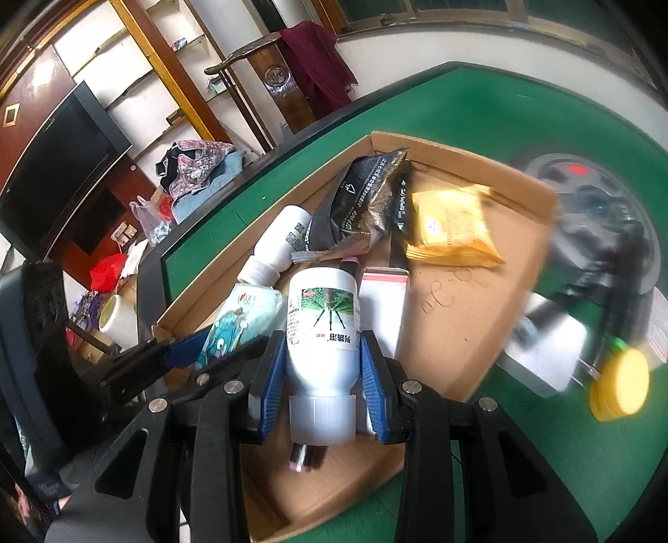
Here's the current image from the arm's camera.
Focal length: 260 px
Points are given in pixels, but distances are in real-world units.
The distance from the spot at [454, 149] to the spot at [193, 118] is 72.5 inches.
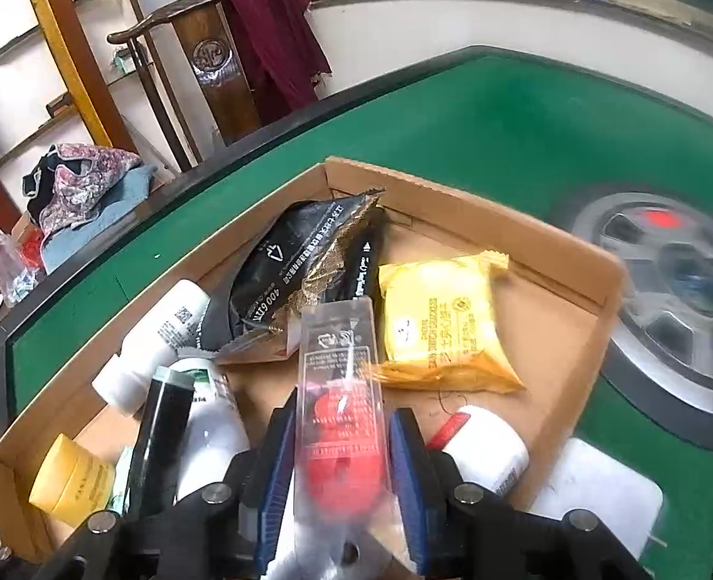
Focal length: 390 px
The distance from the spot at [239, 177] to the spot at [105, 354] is 8.7 inches.
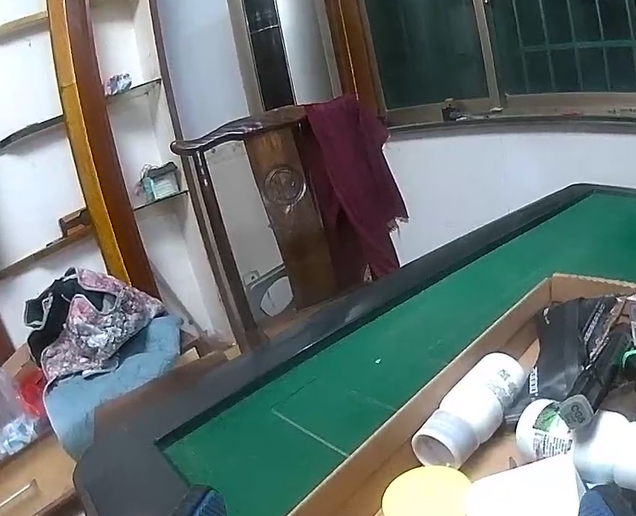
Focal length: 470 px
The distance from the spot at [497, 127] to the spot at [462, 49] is 15.6 inches.
